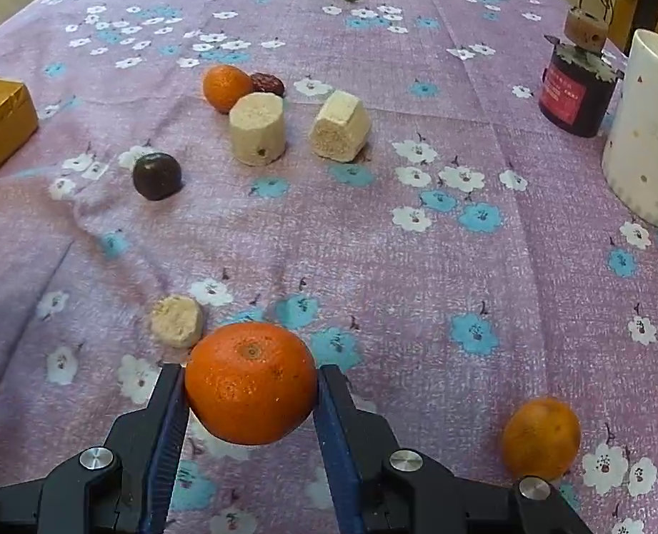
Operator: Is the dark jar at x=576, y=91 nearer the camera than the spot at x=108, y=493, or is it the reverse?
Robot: spot at x=108, y=493
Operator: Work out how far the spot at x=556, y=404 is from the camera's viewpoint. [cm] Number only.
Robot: 14.6
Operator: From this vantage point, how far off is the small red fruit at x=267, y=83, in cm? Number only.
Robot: 28.6
